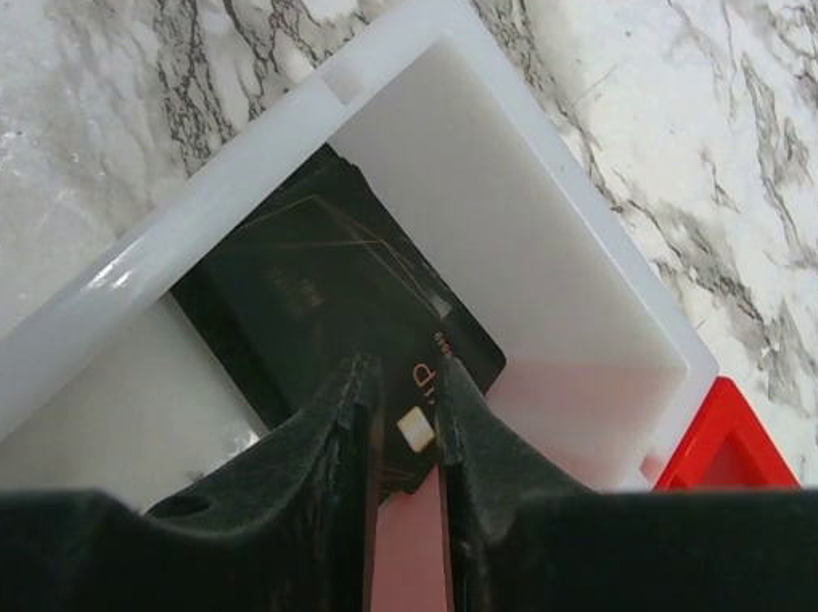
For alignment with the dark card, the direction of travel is left.
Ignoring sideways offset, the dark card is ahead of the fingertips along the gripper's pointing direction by 4.0 cm.
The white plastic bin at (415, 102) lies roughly 6.1 cm from the fingertips.
